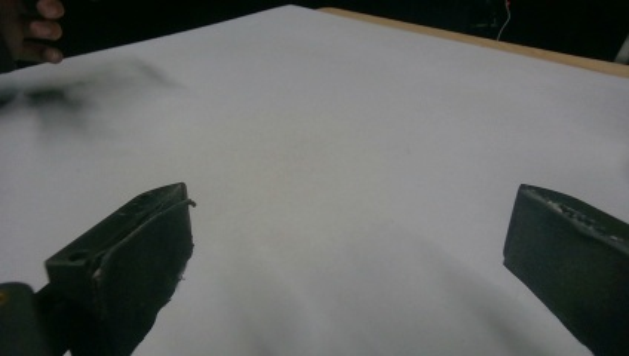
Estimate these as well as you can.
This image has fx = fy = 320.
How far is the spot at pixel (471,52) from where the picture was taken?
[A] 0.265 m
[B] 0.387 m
B
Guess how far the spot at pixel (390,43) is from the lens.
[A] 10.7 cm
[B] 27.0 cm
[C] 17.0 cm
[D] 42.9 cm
D
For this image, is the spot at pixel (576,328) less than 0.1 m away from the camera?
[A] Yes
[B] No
A
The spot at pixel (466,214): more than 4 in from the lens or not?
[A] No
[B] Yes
B
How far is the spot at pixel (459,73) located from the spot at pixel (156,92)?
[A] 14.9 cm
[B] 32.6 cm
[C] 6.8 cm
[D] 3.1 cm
B
